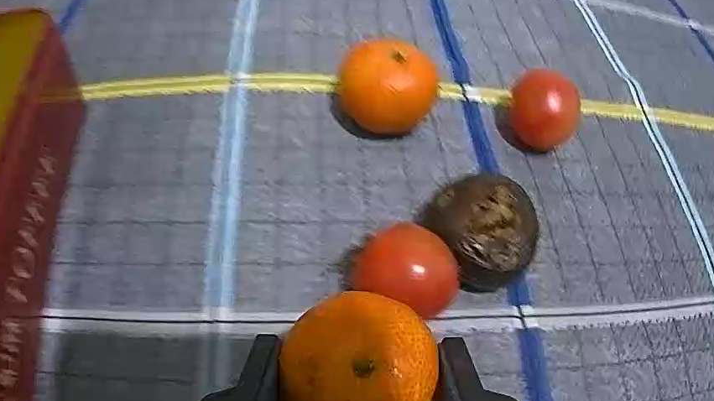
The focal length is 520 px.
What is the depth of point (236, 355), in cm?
15.2
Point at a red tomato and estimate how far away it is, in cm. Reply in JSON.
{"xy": [406, 269], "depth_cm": 14.6}
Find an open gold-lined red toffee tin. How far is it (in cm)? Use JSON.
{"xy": [20, 236], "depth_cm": 13.7}
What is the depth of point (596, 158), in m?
0.21
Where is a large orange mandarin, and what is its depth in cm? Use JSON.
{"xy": [360, 374], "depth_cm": 9.9}
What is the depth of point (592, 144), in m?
0.22
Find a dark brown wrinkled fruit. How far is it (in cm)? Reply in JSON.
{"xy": [482, 231], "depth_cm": 15.9}
